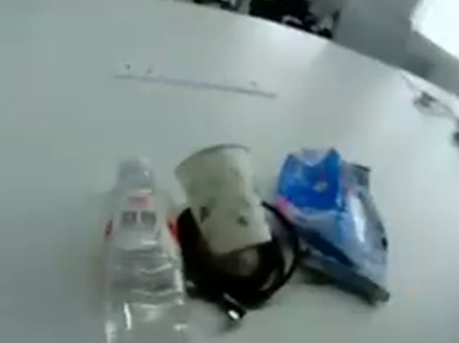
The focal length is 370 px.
> If you counted objects on each side of the photo's vertical midline, which side's count, left or right, would leave out the blue packet at (x=323, y=195)?
[1] left
[2] right
[1]
> Stretching a string straight from the camera to each, which of the blue packet at (x=323, y=195) or the bottle at (x=148, y=308) needs more string?
[1] the blue packet
[2] the bottle
[1]
> If some code reports x(the bottle at (x=148, y=308)) < x(the paper cup) for this photo, which way across the image, right or left, does its x-axis run?
[1] right
[2] left
[1]
> If a robot used the bottle at (x=148, y=308)'s position as its estimate of where the paper cup is, which way would that estimate be off in the image, right or left?
[1] right
[2] left
[2]
> If they were matching objects, which would take up more pixels in this wrist-camera shot, the blue packet at (x=323, y=195) or the bottle at (x=148, y=308)?
[1] the bottle
[2] the blue packet
[1]
